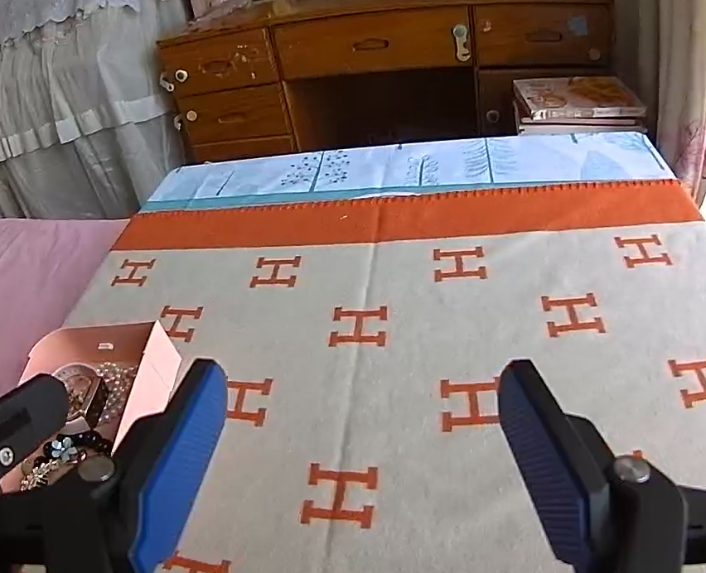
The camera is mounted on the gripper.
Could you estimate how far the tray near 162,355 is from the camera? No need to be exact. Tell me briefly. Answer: Close to 39 cm.
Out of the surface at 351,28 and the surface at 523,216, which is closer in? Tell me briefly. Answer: The surface at 523,216.
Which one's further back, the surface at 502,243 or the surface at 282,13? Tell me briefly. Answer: The surface at 282,13 is farther.
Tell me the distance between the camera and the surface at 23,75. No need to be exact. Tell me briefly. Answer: About 124 cm from the camera.
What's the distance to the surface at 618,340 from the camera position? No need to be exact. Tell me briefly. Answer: It's 35 cm away.
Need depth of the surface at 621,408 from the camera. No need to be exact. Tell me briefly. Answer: Around 31 cm.
